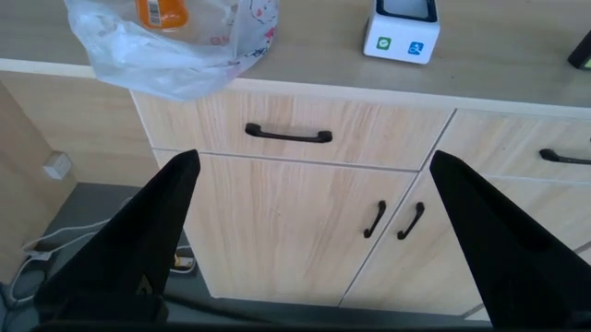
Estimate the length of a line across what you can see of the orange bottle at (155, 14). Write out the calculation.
Physical size ≈ 6.6 cm
Opposite edges: (138, 14), (188, 14)
Size in the image = 188 - 138 = 50 px
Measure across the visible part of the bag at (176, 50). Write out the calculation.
Physical size ≈ 20.7 cm
Opposite edges: (87, 50), (268, 50)
Size in the image = 268 - 87 = 181 px
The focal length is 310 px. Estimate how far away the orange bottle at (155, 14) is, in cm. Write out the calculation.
Depth = focal length * physical size / size in the image = 310 * 6.6 / 50 = 40.9 cm
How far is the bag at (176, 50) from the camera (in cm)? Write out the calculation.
Depth = focal length * physical size / size in the image = 310 * 20.7 / 181 = 35.5 cm
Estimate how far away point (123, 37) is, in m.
0.31
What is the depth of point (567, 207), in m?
0.55
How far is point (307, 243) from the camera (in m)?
0.70
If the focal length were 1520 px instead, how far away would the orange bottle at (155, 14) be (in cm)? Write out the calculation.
Depth = focal length * physical size / size in the image = 1520 * 6.6 / 50 = 200.6 cm
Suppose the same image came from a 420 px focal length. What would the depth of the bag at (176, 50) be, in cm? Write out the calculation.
Depth = focal length * physical size / size in the image = 420 * 20.7 / 181 = 48.0 cm
